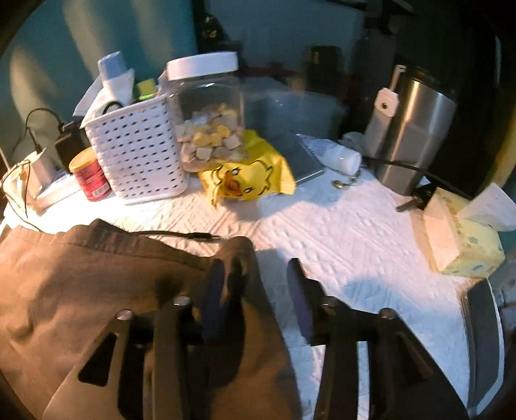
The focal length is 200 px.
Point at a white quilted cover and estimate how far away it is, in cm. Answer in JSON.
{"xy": [352, 242], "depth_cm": 16.8}
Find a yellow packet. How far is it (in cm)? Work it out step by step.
Location: (262, 174)
Edges: (198, 173), (285, 159)
Span in the image = sqrt((285 - 198)**2 + (173 - 159)**2) = 88 px
Real span ~ 8.7 cm
Distance = focal length * real span / span in the image = 200 * 8.7 / 88 = 19.8 cm
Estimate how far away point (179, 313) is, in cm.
6.8
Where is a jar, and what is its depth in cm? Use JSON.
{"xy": [206, 97], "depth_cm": 14.5}
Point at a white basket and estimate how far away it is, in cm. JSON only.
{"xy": [133, 142], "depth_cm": 15.3}
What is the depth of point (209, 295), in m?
0.083
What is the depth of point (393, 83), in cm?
14.3
